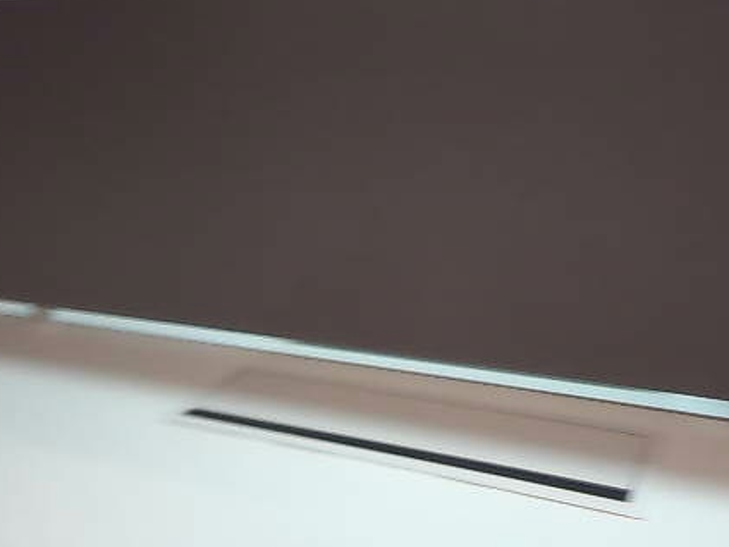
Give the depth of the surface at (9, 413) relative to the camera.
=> It's roughly 71.1 centimetres from the lens.
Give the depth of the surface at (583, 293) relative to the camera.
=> About 61.7 centimetres.
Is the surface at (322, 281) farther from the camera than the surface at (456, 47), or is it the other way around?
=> the surface at (322, 281)
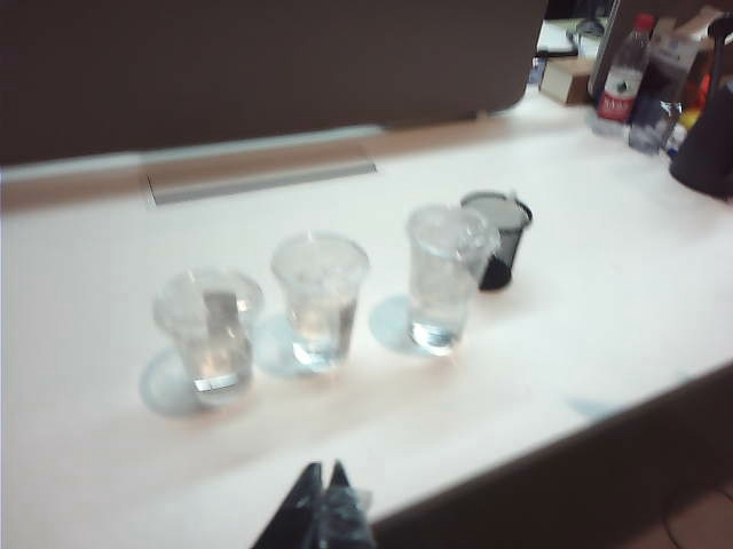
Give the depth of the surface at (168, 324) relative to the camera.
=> It's roughly 45.3 centimetres from the lens.
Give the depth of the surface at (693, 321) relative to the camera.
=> About 67.0 centimetres.
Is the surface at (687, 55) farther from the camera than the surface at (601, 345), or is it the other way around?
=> the surface at (687, 55)
